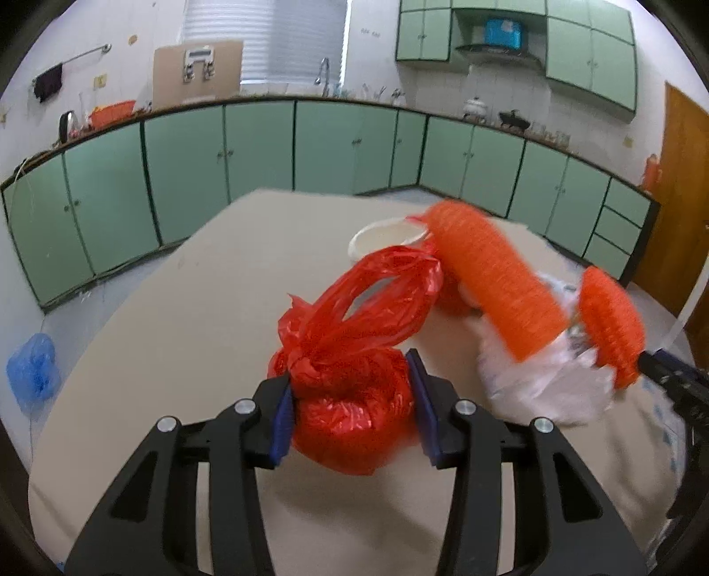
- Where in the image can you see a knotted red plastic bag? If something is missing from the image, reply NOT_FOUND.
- <350, 377>
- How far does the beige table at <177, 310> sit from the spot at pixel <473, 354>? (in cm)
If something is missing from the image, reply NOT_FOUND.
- about 26.8 centimeters
